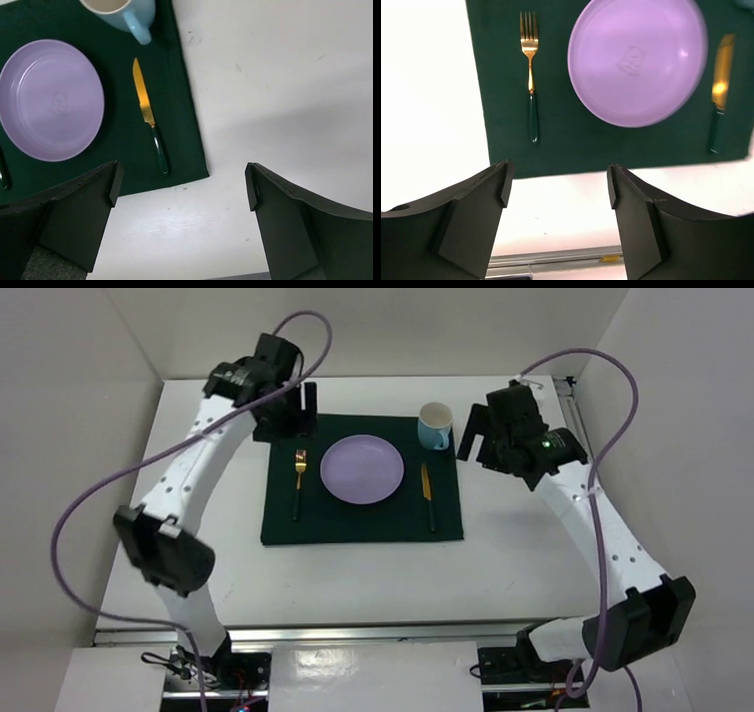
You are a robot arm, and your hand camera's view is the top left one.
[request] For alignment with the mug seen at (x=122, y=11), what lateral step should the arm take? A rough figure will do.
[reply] Left by 3 in
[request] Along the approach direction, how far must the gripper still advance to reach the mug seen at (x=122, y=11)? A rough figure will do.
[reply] About 8 in
